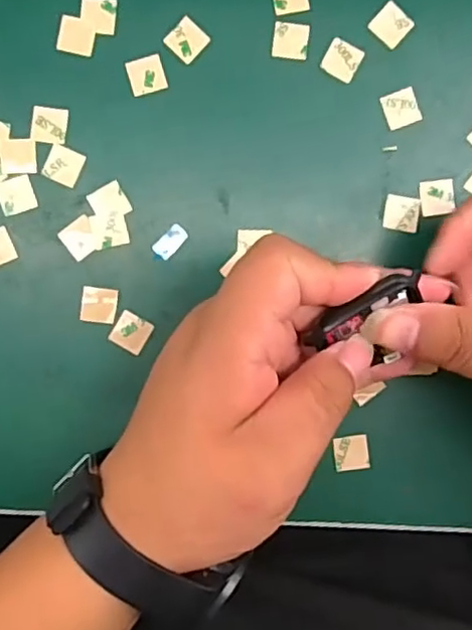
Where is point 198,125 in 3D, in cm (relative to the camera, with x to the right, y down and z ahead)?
(-1.7, -8.5, 28.3)

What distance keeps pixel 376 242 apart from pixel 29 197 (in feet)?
0.51

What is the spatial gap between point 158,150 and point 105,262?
0.180 feet

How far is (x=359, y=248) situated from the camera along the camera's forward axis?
0.29 m

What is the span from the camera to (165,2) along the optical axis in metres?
0.28

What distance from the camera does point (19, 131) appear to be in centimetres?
27.6

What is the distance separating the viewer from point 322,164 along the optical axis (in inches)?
11.37

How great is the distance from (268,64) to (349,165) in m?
0.06

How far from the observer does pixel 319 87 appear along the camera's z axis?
28.8cm

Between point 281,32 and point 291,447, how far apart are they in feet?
0.60

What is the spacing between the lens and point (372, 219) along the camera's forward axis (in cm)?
29.1

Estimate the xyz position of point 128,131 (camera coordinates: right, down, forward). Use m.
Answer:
(-0.048, -0.082, 0.281)

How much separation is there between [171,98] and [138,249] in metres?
0.07

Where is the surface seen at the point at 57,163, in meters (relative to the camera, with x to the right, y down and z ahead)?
(-0.079, -0.067, 0.278)

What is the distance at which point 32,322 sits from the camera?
0.28 m

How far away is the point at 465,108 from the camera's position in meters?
0.30

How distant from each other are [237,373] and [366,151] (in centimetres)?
13.5

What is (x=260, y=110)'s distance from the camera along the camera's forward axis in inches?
11.24
